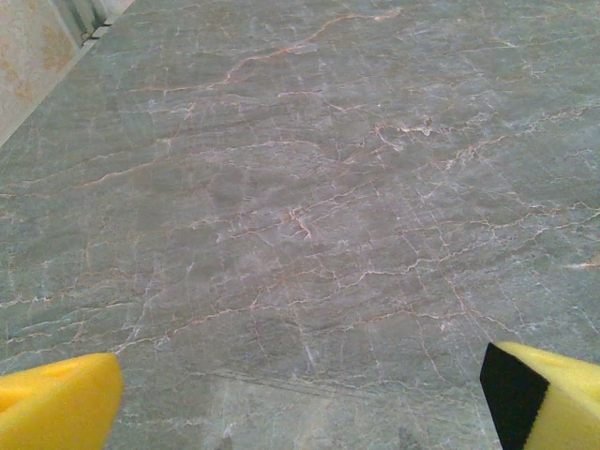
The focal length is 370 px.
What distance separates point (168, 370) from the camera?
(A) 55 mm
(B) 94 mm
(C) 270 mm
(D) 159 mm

D

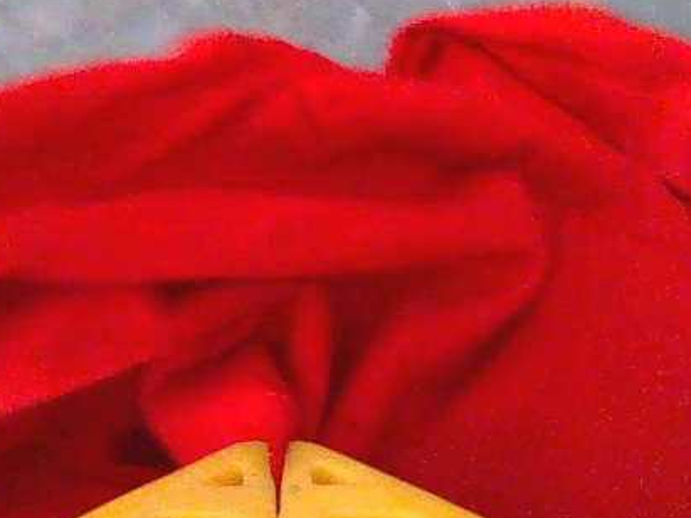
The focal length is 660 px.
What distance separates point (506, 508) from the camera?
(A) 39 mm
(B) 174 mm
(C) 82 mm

B

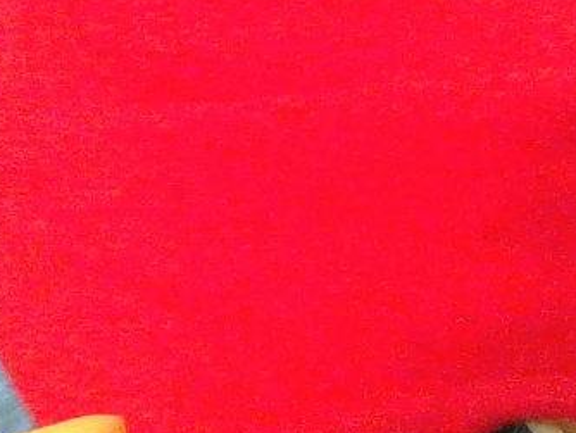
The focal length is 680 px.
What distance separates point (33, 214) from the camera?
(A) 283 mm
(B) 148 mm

A

